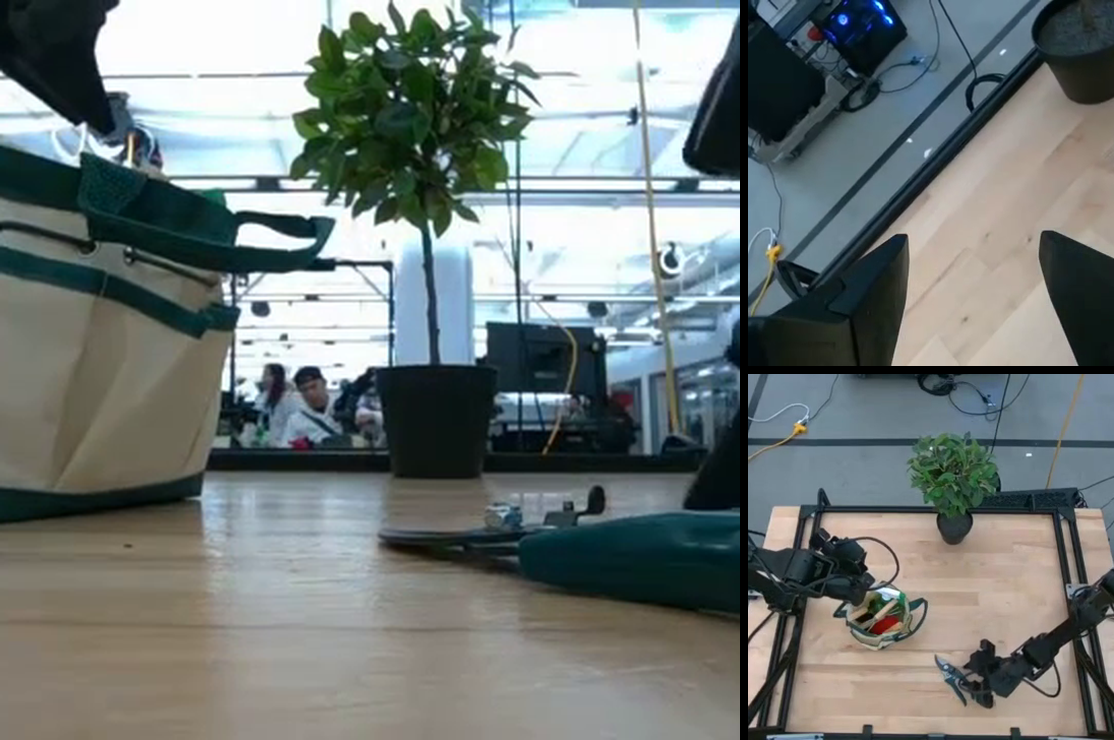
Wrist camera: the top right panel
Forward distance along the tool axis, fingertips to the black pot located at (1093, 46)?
Approximately 286 mm.

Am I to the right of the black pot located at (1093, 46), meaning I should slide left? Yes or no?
no

